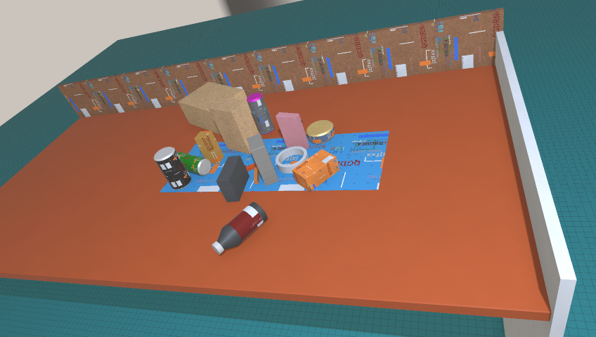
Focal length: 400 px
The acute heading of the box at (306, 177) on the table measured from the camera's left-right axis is 37 deg.
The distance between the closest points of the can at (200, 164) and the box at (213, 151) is 1.0 centimetres.
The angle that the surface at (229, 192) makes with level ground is 90 deg.
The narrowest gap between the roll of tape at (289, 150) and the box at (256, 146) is 1.0 centimetres.
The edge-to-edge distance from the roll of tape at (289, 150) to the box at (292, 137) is 1.3 centimetres.
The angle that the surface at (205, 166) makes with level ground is 90 deg.
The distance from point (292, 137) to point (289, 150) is 4.1 centimetres.
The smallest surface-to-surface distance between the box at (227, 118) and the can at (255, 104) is 3.7 centimetres.
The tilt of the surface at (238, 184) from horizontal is 90 deg.
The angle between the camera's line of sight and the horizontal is 36 deg.
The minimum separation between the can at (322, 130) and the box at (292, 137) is 1.3 centimetres.
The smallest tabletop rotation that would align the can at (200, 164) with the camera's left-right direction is 36 deg.
